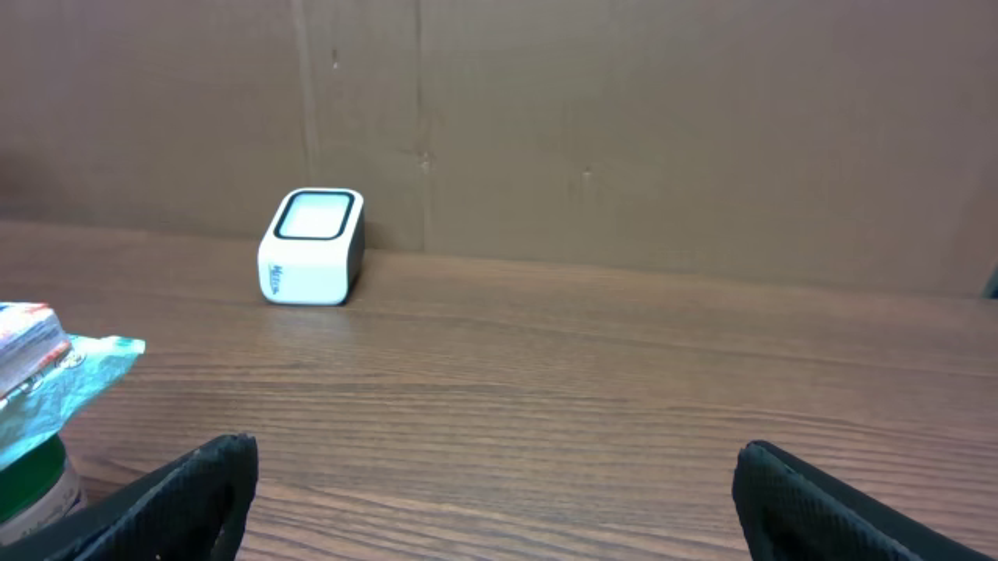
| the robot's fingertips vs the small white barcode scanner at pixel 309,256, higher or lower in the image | Lower. |
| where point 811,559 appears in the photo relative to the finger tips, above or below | Below. |
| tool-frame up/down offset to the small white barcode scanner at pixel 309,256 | Down 11.3 centimetres. |
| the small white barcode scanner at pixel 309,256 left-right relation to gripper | Left. |
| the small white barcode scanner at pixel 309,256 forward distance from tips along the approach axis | 38.4 centimetres. |
